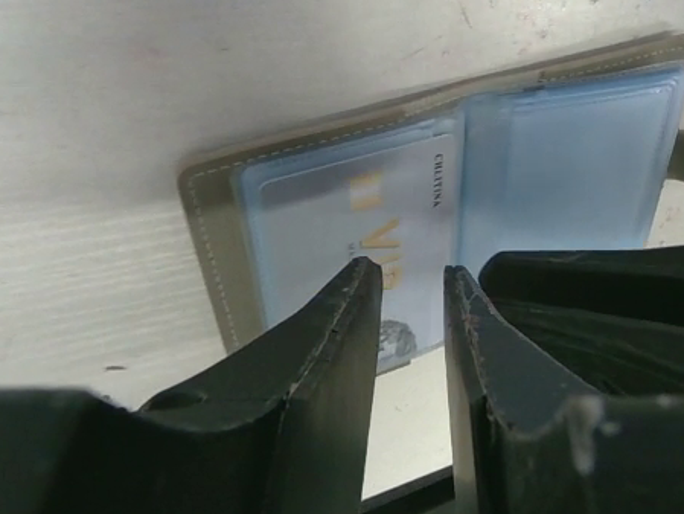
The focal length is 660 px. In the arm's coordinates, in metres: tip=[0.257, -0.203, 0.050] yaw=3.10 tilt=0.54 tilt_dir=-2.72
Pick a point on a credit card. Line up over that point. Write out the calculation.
Credit card: pixel (377, 208)
Spot straight below the gripper: (352, 195)
Offset right in the image ≈ 0.007 m
Offset up in the image ≈ -0.007 m
Image right, in the arm's axes = (cos(yaw), sin(yaw)) = (cos(3.10), sin(3.10)) = (-0.999, 0.042)
Image up, in the arm's axes = (-sin(yaw), cos(yaw)) = (-0.042, -0.999)
Move = offset right · image right + offset up · image up = 0.007 · (-0.999, 0.042) + (-0.007) · (-0.042, -0.999) = (-0.007, 0.007) m
Goal = tip + move = (0.257, -0.203) + (-0.007, 0.007) = (0.250, -0.196) m
Length of the move = √((-0.007)² + 0.007²) = 0.010 m
Lined up to begin with (within 0.02 m)? 0.010 < 0.02, so yes
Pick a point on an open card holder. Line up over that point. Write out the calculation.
Open card holder: pixel (582, 154)
Spot straight below the gripper: (352, 195)
Offset right in the image ≈ 0.072 m
Offset up in the image ≈ -0.006 m, ignoring height (the point only appears above the landing spot because of the viewpoint)
Image right, in the arm's axes = (cos(yaw), sin(yaw)) = (cos(3.10), sin(3.10)) = (-0.999, 0.042)
Image up, in the arm's axes = (-sin(yaw), cos(yaw)) = (-0.042, -0.999)
Move = offset right · image right + offset up · image up = 0.072 · (-0.999, 0.042) + (-0.006) · (-0.042, -0.999) = (-0.072, 0.009) m
Goal = tip + move = (0.257, -0.203) + (-0.072, 0.009) = (0.185, -0.194) m
Length of the move = √((-0.072)² + 0.009²) = 0.073 m
Lined up to begin with (within 0.02 m)? 0.073 ≥ 0.02, so no
